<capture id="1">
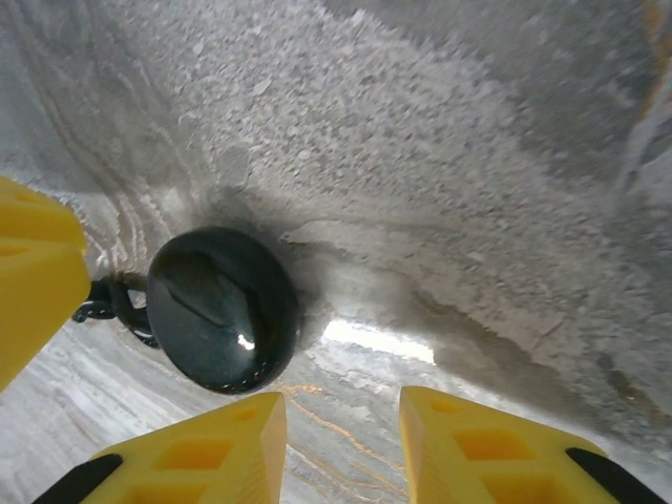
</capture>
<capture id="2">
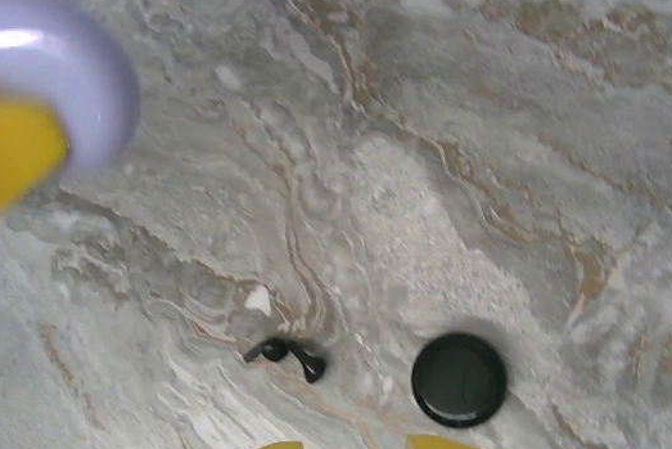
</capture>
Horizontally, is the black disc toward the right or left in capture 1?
left

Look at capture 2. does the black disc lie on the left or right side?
right

